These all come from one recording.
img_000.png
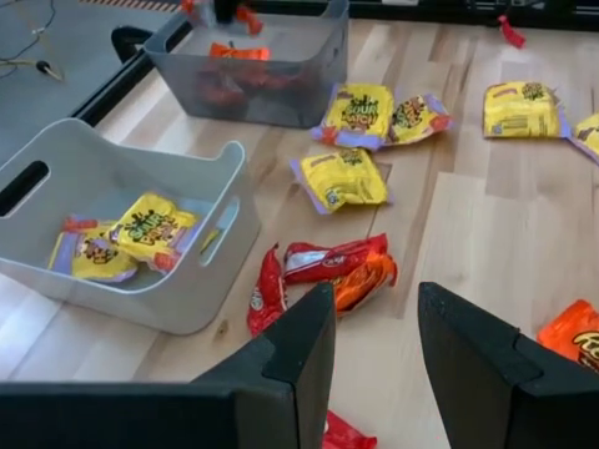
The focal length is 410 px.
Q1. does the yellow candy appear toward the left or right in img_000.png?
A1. Right.

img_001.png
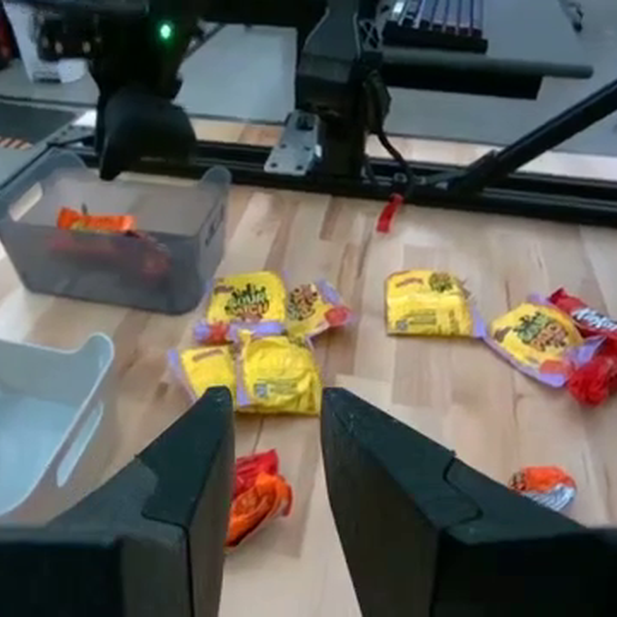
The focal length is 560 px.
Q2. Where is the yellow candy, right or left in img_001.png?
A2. Right.

